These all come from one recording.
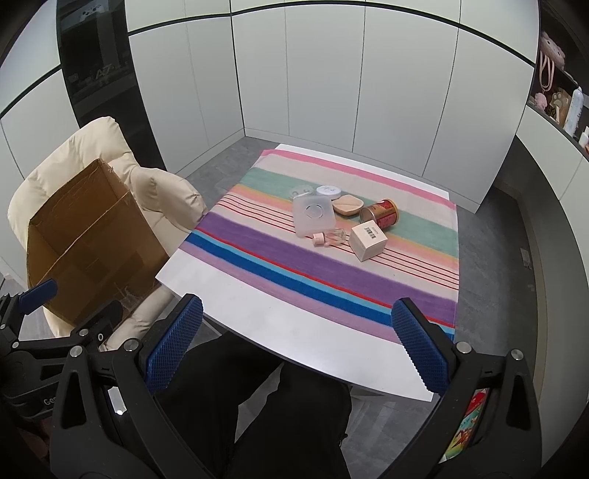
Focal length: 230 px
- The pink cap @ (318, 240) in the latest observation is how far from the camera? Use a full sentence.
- Judging by eye, the pink cap @ (318, 240) in the latest observation is 16.4 inches from the camera.
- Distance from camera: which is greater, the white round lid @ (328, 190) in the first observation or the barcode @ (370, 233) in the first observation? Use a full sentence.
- Comparing the white round lid @ (328, 190) in the first observation with the barcode @ (370, 233) in the first observation, the object at greater depth is the white round lid.
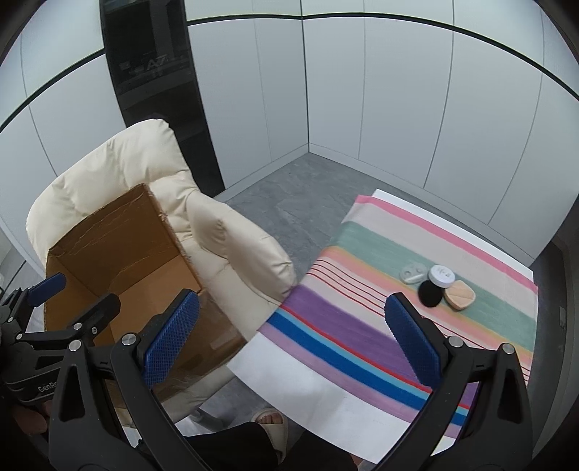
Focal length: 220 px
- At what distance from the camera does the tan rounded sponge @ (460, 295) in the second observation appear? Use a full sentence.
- The camera sees the tan rounded sponge @ (460, 295) in the second observation at a depth of 12.2 inches.
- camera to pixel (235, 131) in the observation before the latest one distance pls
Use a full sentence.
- Measured from the camera, pixel (235, 131) in the observation before the latest one is 62.4 inches away.
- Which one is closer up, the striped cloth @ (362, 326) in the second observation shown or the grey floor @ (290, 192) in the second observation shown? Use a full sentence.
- The striped cloth @ (362, 326) in the second observation shown and the grey floor @ (290, 192) in the second observation shown differ in depth, and the closer of them is the striped cloth.
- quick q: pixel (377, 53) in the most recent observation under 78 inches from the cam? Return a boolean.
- True
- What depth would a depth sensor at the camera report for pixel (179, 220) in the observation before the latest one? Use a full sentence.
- The distance from the camera to pixel (179, 220) in the observation before the latest one is 20.0 inches.
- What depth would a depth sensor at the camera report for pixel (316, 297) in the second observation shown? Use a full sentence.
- Judging by eye, pixel (316, 297) in the second observation shown is 14.4 inches from the camera.
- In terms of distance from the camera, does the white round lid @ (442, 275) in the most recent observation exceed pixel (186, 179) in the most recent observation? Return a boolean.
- False
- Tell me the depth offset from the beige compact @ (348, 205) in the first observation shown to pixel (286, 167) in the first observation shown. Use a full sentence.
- Seen from the camera, pixel (286, 167) in the first observation shown lies further off than the beige compact @ (348, 205) in the first observation shown by about 5.0 inches.
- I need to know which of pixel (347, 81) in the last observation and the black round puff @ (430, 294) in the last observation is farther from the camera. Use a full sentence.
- Of pixel (347, 81) in the last observation and the black round puff @ (430, 294) in the last observation, the one with the larger depth is pixel (347, 81) in the last observation.
